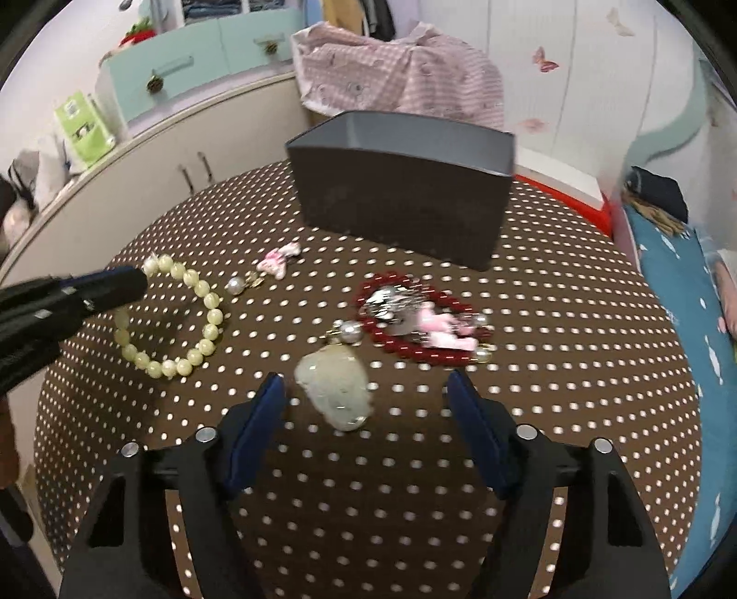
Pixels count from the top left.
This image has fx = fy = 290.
(1) Would the gripper need to open wider for the box near (410, 181) than for the pendant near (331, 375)?
Solution: Yes.
(2) At the same range, which of the pendant or the box near (410, 181) would return fewer points to a depth camera?
Solution: The pendant.
